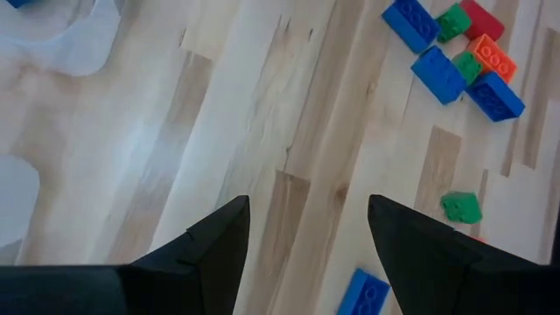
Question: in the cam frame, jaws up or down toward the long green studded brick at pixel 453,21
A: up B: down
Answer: A: up

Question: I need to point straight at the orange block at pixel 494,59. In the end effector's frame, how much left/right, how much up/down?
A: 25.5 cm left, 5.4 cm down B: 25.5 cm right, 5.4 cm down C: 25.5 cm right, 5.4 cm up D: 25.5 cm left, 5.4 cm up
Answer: C: 25.5 cm right, 5.4 cm up

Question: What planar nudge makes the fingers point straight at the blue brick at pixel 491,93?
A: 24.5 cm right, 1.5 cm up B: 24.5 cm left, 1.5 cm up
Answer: A: 24.5 cm right, 1.5 cm up

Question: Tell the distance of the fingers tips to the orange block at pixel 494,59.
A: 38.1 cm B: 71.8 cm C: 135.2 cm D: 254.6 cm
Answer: A: 38.1 cm

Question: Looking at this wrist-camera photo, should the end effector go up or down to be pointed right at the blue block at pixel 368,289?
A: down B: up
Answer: A: down

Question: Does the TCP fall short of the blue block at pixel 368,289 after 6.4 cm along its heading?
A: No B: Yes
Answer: B: Yes

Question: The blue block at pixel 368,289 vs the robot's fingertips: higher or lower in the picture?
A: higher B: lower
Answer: B: lower

